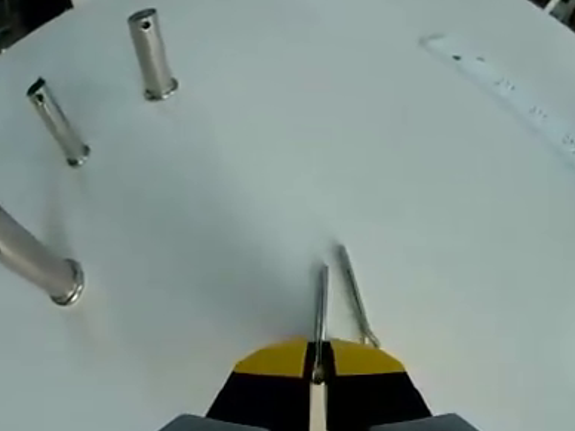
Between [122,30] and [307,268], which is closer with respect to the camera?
[307,268]

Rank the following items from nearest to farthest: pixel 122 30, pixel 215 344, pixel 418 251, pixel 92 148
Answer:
pixel 215 344, pixel 418 251, pixel 92 148, pixel 122 30

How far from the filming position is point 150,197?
16.1 cm

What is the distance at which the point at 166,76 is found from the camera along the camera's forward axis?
0.622 ft

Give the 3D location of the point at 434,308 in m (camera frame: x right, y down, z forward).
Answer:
(0.069, 0.045, 0.132)

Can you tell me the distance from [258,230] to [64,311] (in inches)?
4.43

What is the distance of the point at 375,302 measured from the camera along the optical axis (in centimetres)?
13.4

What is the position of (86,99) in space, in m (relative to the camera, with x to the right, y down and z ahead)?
(-0.166, -0.092, 0.207)

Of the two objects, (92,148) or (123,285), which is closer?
(123,285)

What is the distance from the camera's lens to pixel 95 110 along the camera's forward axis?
0.199 metres

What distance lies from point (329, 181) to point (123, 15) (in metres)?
0.347

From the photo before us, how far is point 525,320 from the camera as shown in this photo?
125 millimetres

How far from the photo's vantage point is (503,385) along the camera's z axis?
0.359 feet

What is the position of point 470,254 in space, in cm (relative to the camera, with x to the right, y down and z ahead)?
(9.6, 2.1, 14.5)

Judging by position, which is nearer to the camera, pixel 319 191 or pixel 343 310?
pixel 343 310

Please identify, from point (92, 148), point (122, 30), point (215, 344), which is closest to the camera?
point (215, 344)

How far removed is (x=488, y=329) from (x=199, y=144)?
7.44 inches

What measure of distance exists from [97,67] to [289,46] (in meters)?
0.182

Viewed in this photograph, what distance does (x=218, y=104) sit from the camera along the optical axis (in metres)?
0.198

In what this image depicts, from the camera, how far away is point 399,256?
145 mm

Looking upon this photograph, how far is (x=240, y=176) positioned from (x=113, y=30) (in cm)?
27.8

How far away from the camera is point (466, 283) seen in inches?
5.40

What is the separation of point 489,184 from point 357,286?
0.368ft
